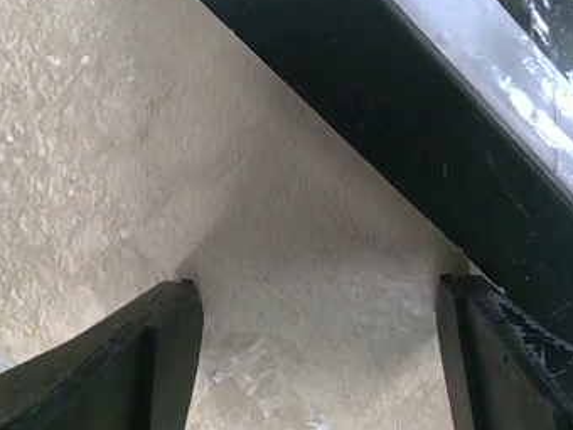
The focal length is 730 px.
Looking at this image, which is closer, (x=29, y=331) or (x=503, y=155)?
(x=503, y=155)

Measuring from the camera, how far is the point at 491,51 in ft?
0.381

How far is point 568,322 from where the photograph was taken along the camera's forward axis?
136 millimetres

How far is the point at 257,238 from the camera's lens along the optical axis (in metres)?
0.147

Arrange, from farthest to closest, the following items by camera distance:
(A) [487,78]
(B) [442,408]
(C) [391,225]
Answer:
(B) [442,408]
(C) [391,225]
(A) [487,78]

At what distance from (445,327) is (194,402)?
0.060m

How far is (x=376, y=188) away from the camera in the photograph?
0.460 ft

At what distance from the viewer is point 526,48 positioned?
4.54 inches

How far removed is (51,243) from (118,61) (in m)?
0.042

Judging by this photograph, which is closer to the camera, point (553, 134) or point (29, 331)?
point (553, 134)

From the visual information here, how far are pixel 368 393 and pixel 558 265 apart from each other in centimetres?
5.4

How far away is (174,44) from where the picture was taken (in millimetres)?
131

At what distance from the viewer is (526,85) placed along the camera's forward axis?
11.8 centimetres

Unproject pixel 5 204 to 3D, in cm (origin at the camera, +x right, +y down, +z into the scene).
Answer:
(-5.5, -0.2, 14.8)

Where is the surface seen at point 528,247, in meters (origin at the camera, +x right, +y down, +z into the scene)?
(0.045, 0.006, 0.132)

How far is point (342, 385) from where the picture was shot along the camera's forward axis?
6.40 inches

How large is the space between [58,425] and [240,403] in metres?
0.086

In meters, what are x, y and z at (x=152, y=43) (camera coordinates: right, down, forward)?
(-0.024, -0.031, 0.131)

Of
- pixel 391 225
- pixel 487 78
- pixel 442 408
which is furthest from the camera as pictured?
pixel 442 408

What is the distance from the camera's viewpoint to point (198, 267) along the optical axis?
5.96 inches

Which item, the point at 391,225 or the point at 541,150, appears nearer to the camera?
the point at 541,150

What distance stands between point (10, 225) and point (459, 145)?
9.0cm

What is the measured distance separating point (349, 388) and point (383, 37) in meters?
0.082
